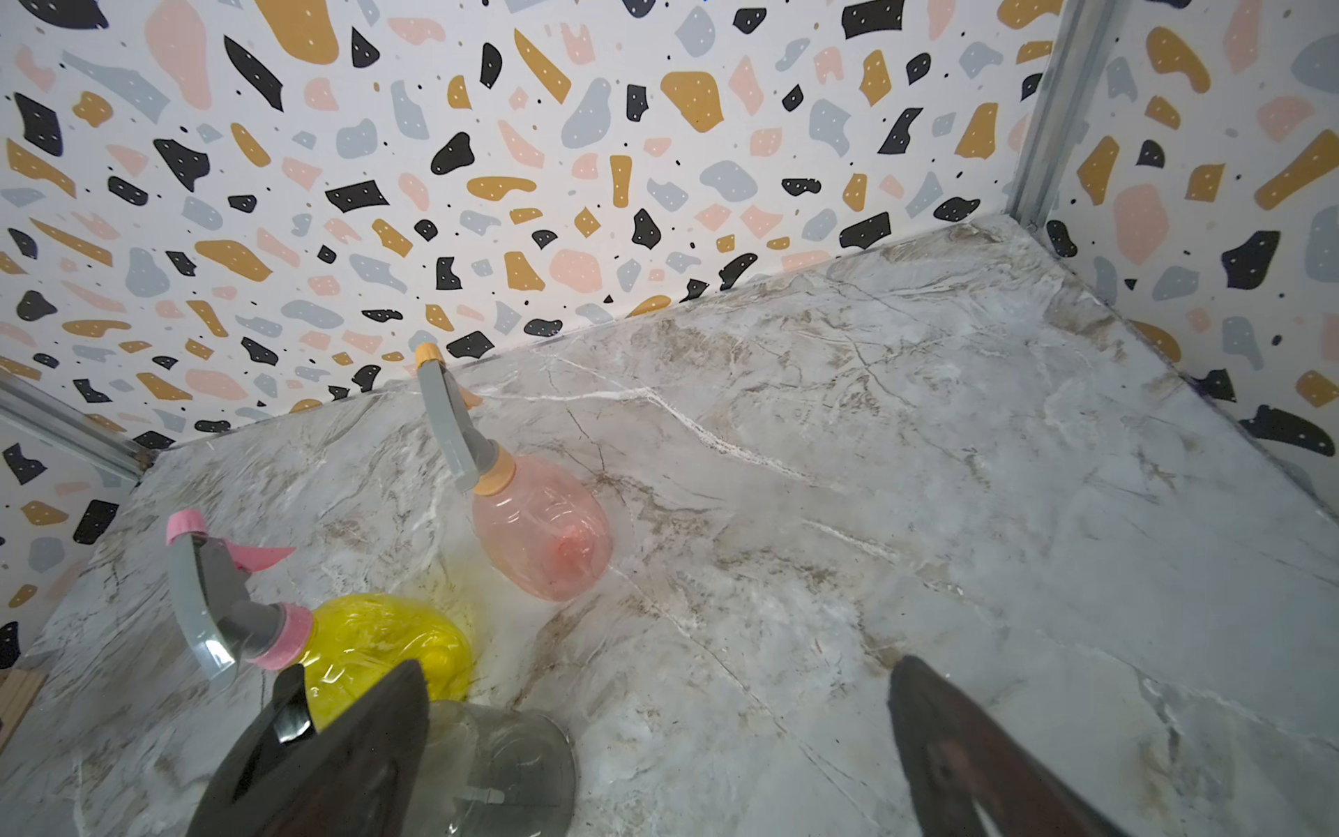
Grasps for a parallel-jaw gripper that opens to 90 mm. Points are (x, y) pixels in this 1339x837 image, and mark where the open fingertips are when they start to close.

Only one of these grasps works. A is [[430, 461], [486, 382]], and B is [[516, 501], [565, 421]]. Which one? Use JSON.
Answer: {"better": "A", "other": "finger_hits_object"}

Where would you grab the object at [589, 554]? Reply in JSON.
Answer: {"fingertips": [[416, 465], [512, 407]]}

